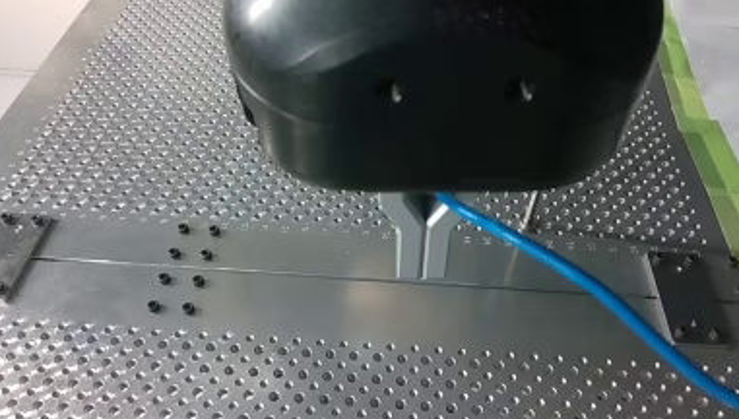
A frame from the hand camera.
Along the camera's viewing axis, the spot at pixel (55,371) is 0.475 m out.
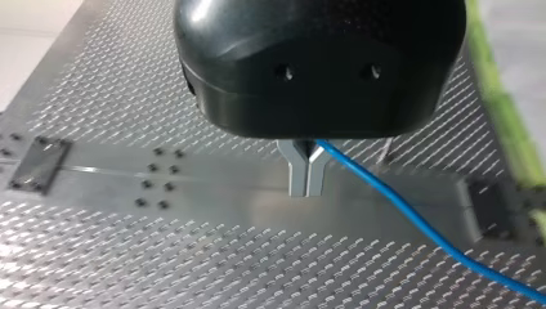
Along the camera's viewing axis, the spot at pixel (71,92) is 0.647 m out.
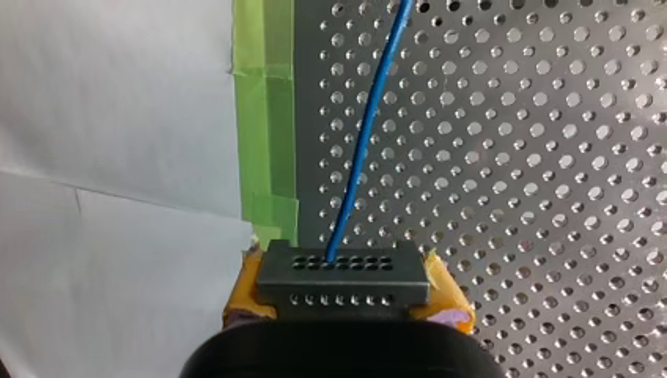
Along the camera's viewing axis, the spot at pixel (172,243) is 0.430 m out.
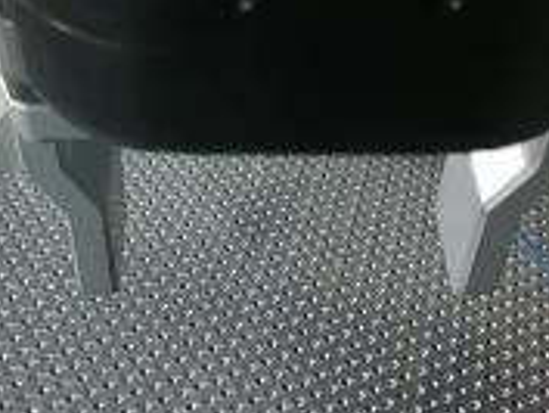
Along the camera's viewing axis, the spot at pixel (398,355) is 0.710 m out.
